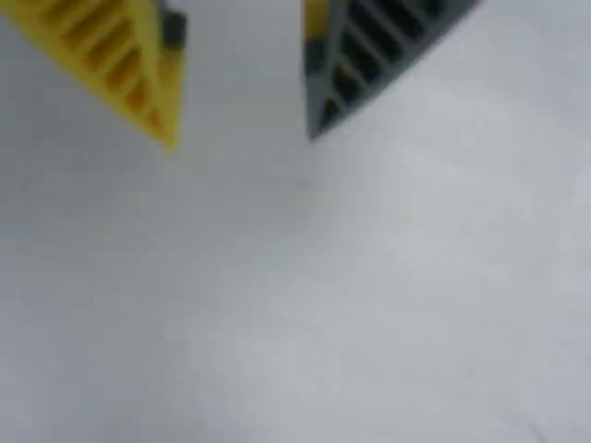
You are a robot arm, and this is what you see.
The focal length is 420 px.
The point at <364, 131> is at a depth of 7.1 in.
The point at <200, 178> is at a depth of 6.9 in.
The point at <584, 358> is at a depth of 6.5 in.
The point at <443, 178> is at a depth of 6.9 in.
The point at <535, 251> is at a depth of 6.7 in.
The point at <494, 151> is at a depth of 7.0 in.
